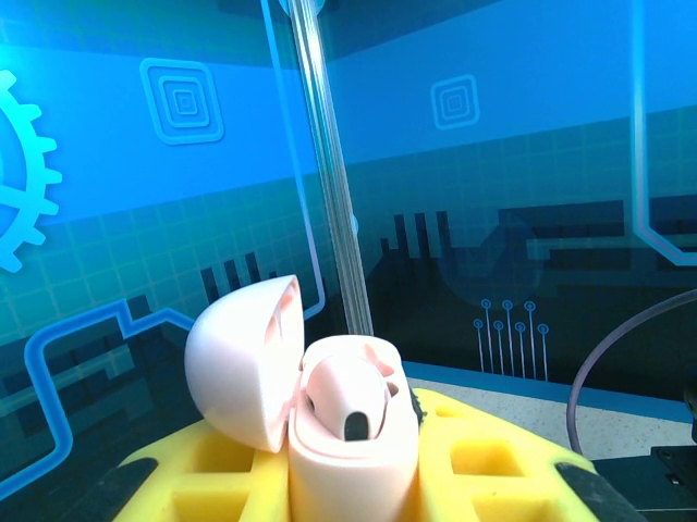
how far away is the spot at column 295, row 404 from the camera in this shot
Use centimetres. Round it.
7 cm.
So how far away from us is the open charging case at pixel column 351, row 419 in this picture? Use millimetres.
62 mm.
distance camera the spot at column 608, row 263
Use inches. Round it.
24 in.
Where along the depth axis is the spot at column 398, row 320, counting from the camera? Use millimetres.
865 mm.
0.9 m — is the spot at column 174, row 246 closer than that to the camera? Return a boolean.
True
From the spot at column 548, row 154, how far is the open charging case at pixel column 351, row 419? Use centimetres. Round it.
65 cm.
